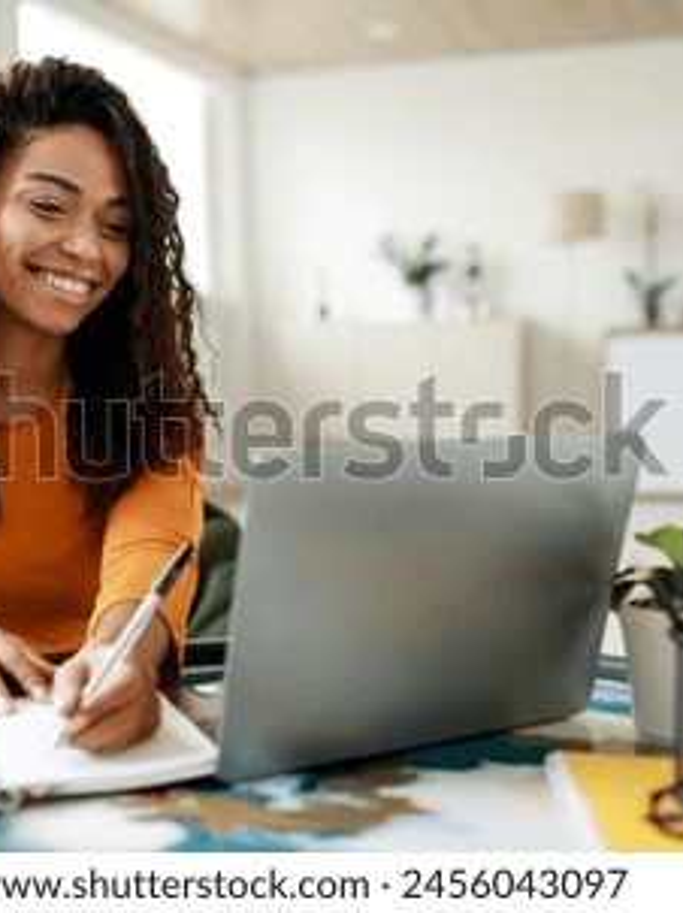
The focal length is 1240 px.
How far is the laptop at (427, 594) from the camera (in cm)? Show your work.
Opposite edges: (230, 613), (608, 613)
Physical size ~ 18.3 cm
Size in the image = 608 - 230 = 378 px
Depth = focal length * physical size / size in the image = 1240 * 18.3 / 378 = 60.0 cm
